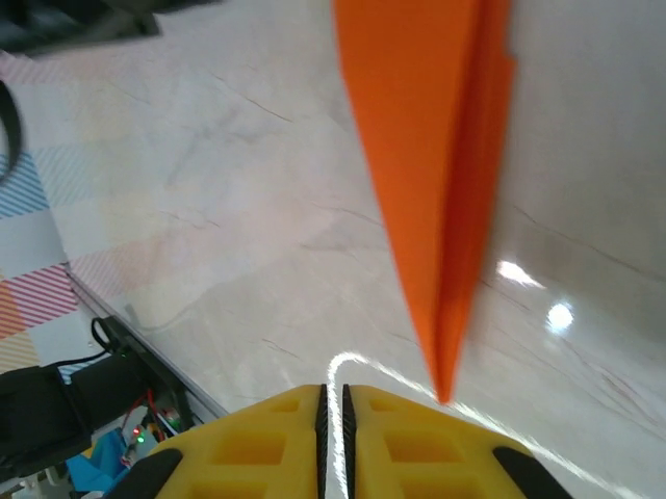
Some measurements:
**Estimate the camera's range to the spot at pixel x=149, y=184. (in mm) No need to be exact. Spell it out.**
Two hundred seventy millimetres.

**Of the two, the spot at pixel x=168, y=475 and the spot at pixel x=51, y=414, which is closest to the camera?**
The spot at pixel x=168, y=475.

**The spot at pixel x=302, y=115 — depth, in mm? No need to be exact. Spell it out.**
One hundred forty-five millimetres.

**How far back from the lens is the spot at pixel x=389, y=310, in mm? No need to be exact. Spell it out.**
One hundred forty-five millimetres.

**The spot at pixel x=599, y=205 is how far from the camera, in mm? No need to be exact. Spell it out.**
Eighty-eight millimetres.

